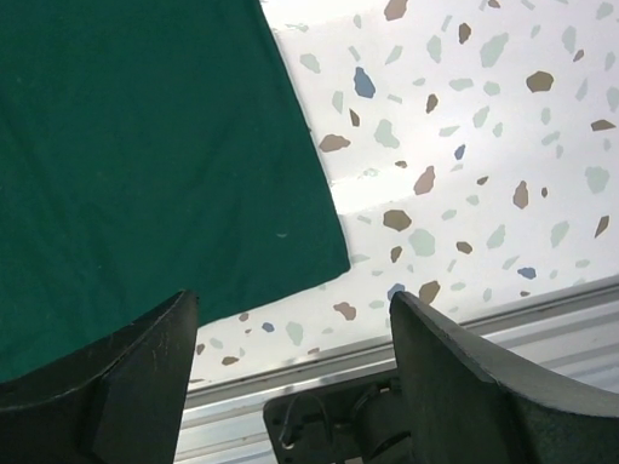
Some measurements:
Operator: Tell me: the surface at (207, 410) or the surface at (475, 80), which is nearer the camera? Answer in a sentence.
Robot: Out of the surface at (207, 410) and the surface at (475, 80), closest to the camera is the surface at (475, 80).
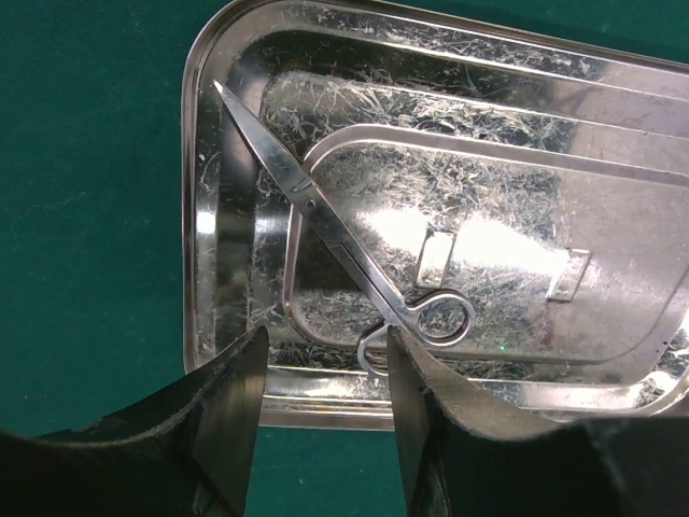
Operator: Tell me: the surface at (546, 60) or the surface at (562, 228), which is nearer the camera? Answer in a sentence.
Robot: Out of the surface at (546, 60) and the surface at (562, 228), closest to the camera is the surface at (546, 60).
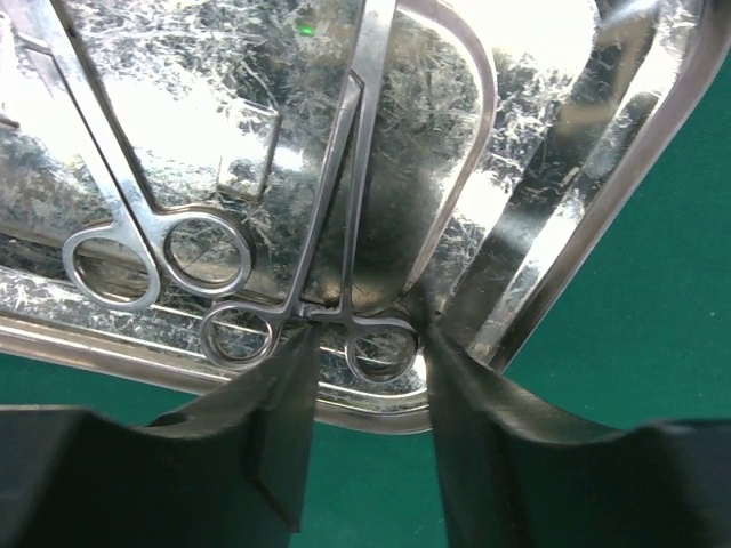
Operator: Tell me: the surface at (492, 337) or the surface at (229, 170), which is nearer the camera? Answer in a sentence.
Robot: Out of the surface at (492, 337) and the surface at (229, 170), closest to the camera is the surface at (229, 170).
